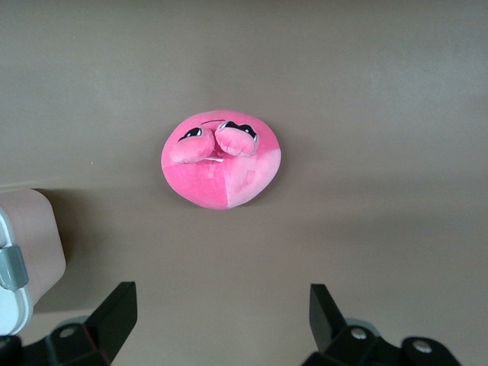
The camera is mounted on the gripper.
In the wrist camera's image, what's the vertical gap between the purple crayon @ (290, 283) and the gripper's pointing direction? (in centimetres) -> no purple crayon in view
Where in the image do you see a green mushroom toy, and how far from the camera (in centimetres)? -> not in frame
